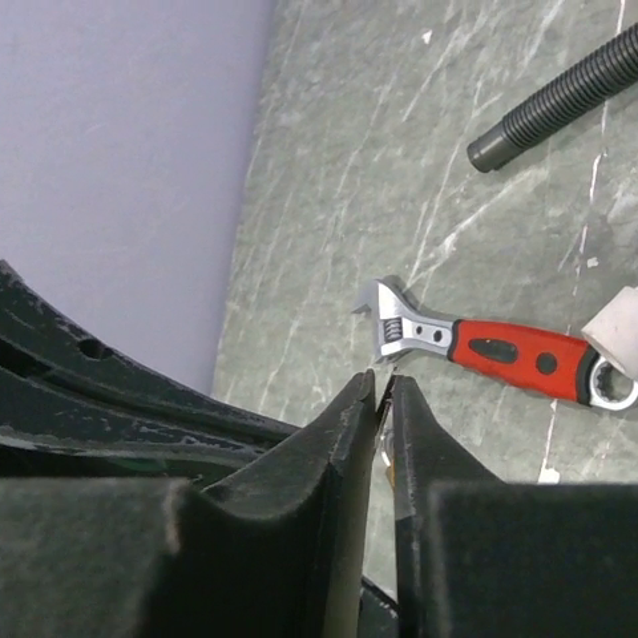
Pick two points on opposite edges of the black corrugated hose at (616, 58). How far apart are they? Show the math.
Physical size ≈ 2.6 cm
Endpoints: (607, 42), (631, 84)
Size in the image = √((631 - 607)² + (84 - 42)²) = 48 px
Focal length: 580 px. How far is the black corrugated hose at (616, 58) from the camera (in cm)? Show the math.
Distance from the camera = focal length × physical size / size in the image = 580 × 2.6 / 48 = 31.4 cm
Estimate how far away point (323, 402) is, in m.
0.52
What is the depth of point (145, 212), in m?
0.68
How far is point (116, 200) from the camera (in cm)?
65.4
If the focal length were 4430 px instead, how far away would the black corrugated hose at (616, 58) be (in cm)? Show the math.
Distance from the camera = focal length × physical size / size in the image = 4430 × 2.6 / 48 = 240.0 cm
